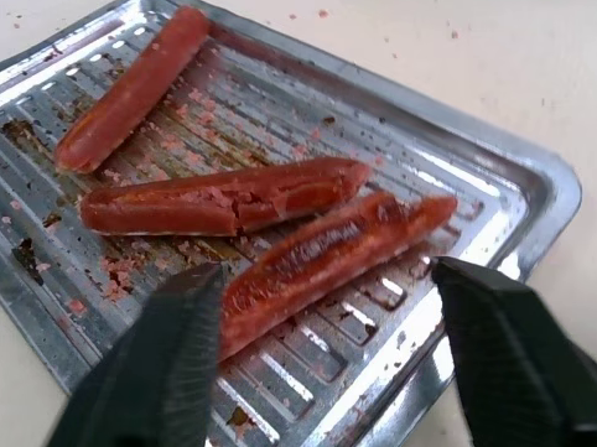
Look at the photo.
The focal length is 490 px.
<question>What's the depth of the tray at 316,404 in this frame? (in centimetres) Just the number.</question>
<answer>12.1</answer>
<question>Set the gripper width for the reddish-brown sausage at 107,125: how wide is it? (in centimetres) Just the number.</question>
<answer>1.6</answer>
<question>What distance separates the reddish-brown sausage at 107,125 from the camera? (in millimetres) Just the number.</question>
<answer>176</answer>
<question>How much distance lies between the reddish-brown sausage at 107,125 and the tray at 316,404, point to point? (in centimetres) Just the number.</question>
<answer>12.4</answer>
